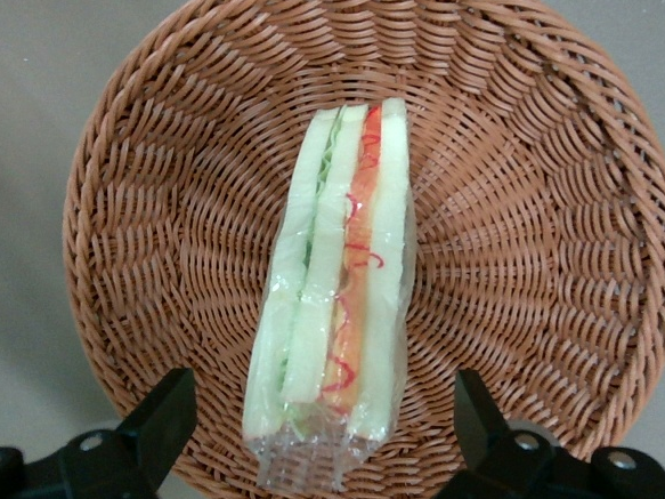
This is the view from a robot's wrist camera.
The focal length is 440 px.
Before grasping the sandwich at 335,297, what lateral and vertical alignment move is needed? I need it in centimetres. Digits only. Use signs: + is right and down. 0.3, -3.0
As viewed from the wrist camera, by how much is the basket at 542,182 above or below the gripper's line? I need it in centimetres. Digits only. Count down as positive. -6.7
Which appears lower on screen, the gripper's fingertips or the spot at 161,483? the spot at 161,483
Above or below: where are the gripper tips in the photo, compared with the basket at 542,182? below
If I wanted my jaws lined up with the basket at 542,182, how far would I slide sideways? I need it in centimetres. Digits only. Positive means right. 10.7
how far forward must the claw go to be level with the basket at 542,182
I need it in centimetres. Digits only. 7.9
